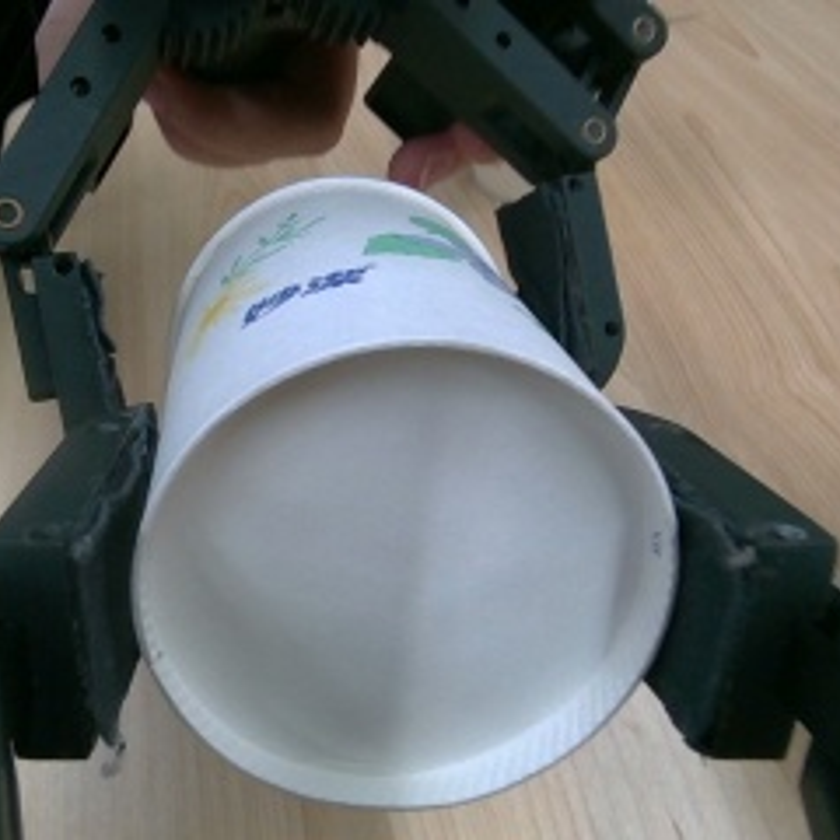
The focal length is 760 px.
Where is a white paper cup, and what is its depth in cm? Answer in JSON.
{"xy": [407, 551], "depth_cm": 7.8}
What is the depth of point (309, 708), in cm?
8.3
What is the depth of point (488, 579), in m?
0.079
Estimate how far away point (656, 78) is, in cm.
38.6
